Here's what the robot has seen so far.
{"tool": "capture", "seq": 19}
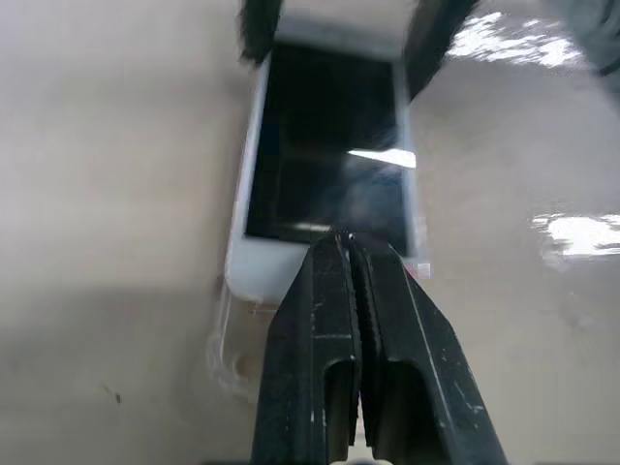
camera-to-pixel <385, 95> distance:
13.7 cm
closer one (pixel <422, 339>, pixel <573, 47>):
pixel <422, 339>
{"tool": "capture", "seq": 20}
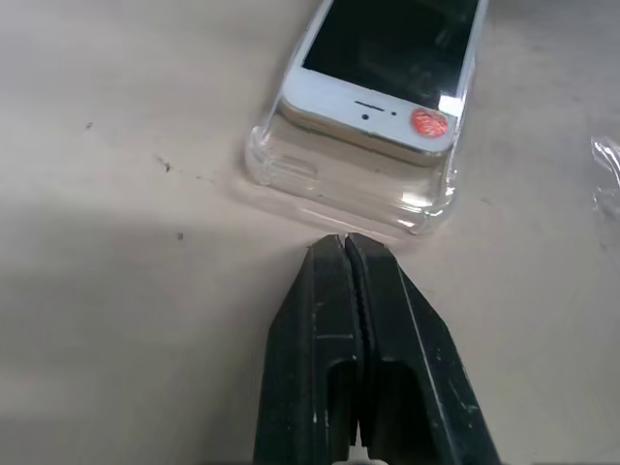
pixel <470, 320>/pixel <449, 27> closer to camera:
pixel <470, 320>
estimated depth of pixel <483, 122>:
12.5 cm
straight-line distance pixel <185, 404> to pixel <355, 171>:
7.2 cm
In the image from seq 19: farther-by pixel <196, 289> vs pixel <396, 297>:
3.1 cm
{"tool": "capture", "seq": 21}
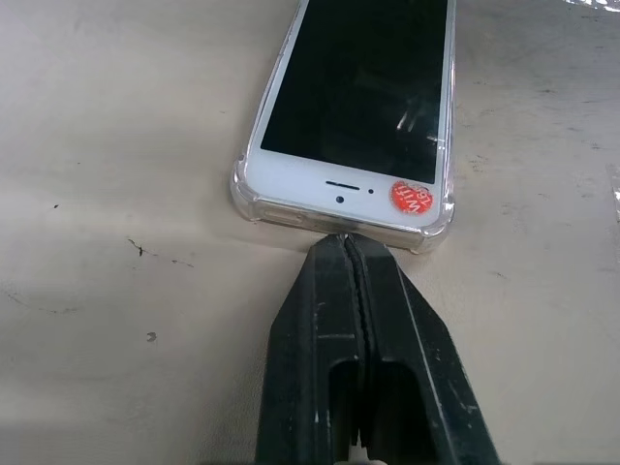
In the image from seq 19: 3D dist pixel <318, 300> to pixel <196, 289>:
4.4 cm
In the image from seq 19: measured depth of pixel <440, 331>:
6.3 cm
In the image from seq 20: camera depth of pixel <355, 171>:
10.8 cm
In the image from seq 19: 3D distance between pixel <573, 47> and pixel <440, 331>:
20.9 cm
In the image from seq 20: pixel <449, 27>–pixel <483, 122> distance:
3.4 cm
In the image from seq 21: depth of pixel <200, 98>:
12.2 cm
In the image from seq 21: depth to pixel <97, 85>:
12.2 cm
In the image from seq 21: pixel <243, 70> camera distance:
12.7 cm
